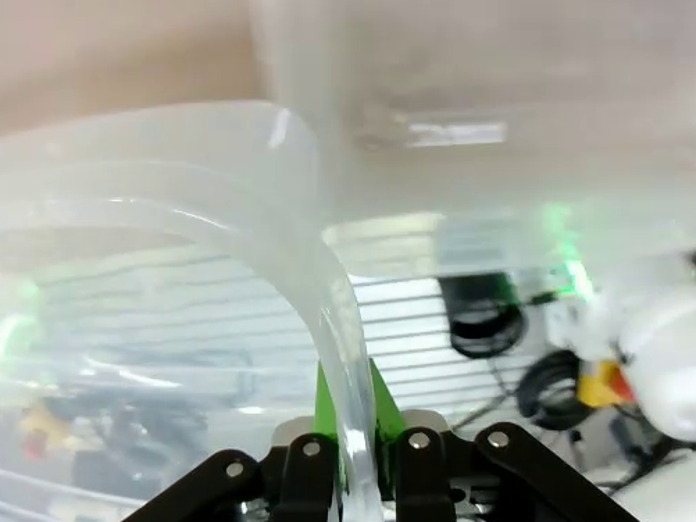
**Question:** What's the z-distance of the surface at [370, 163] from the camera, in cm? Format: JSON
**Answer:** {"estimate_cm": 32.5}

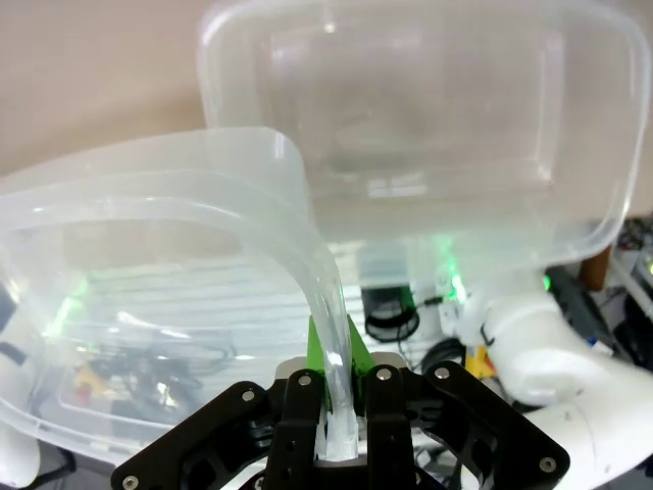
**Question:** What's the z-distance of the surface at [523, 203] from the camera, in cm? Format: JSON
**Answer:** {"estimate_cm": 35.5}

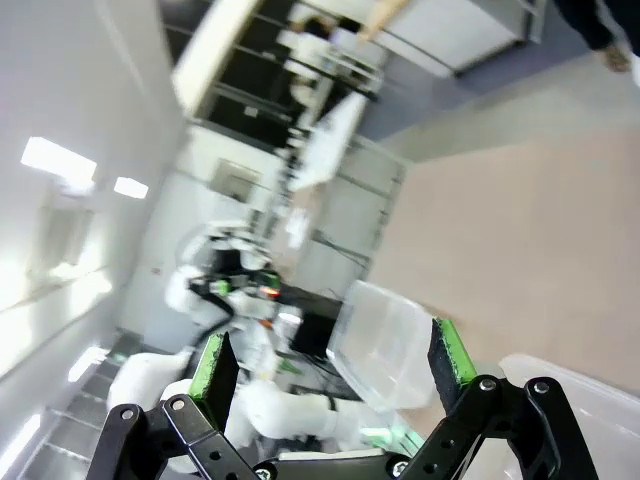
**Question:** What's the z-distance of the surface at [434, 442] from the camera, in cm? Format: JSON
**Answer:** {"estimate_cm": 8.2}

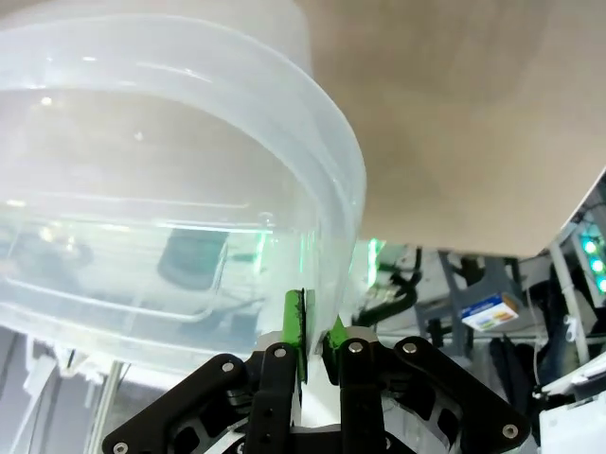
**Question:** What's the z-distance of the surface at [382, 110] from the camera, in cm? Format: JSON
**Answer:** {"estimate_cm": 17.4}

